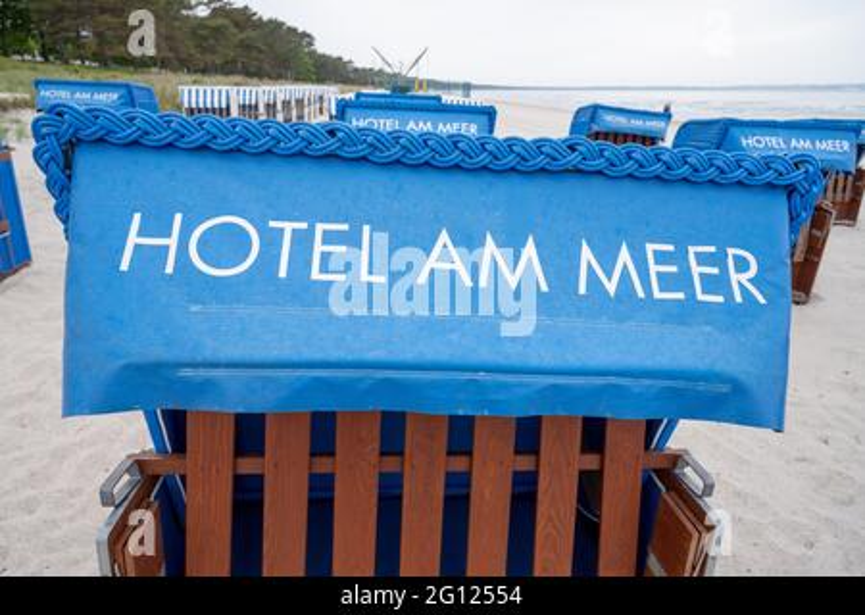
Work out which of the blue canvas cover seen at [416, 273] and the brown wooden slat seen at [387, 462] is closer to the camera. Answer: The blue canvas cover
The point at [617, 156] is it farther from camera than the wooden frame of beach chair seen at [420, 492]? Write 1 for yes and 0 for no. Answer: 0
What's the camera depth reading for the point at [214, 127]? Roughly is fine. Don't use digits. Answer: One hundred twenty-five centimetres
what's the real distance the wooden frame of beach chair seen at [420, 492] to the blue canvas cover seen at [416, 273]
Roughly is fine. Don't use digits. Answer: Forty-seven centimetres
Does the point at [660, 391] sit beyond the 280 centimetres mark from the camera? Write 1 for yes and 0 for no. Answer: 0
